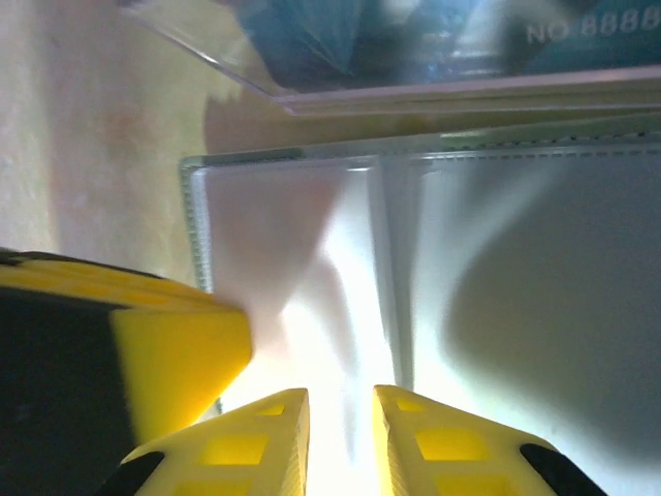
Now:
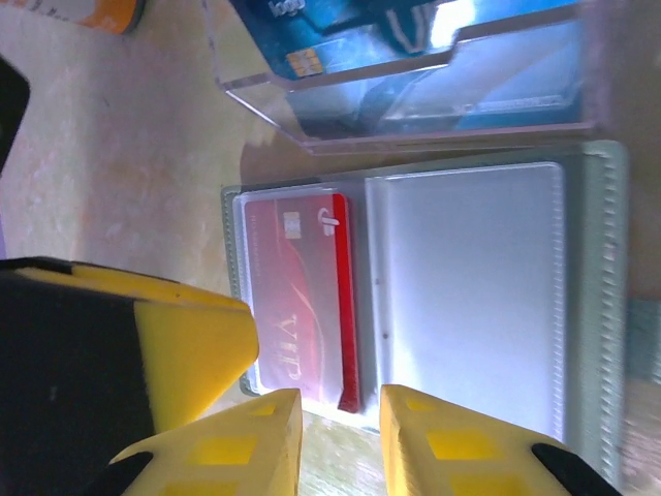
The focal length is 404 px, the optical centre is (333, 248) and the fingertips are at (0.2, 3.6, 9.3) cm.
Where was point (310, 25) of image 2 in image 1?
out of view
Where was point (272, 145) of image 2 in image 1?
[240, 100]
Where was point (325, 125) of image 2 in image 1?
[307, 71]
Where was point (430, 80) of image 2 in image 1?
out of view
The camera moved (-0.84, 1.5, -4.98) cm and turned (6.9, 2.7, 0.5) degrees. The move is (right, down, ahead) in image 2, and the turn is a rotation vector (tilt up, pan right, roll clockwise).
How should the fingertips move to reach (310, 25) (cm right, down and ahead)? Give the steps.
Same point in image 1: out of view, so can't triangulate
Depth ~ 11.4 cm
Right of the camera = (x - centre x) * depth / focal length = (310 - 333) * 11.4 / 404 = -0.6 cm
Down from the camera = (y - centre y) * depth / focal length = (25 - 248) * 11.4 / 404 = -6.3 cm
Offset = (right, down, depth) - fingertips = (-0.6, -6.3, 11.4) - (0.2, 3.6, 9.3) = (-0.8, -9.9, 2.1) cm
Between the fingers? no
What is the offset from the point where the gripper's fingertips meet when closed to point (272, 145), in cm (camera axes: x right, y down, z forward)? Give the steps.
Same point in image 1: (240, 100)
Lens distortion: small
Corrected for the turn = (240, 100) rotated by (-6.9, -2.7, -0.5) degrees = (222, 153)
Parallax in x = 222 - 272 = -50 px
Pixels from centre = 222 - 333 = -111 px
Depth = (focal length * move right - pixels from centre * move ahead) / parallax = (404 * (-0.84) - (-111) * (-4.98)) / (-50) = (-339.36 - 552.78) / (-50) = -892.14 / (-50) = 17.8 cm
Right of the camera = (x - centre x) * depth / focal length = (272 - 333) * 17.8 / 404 = -2.7 cm
Down from the camera = (y - centre y) * depth / focal length = (145 - 248) * 17.8 / 404 = -4.5 cm
Offset = (right, down, depth) - fingertips = (-2.7, -4.5, 17.8) - (0.2, 3.6, 9.3) = (-2.9, -8.1, 8.5) cm
Between the fingers? no
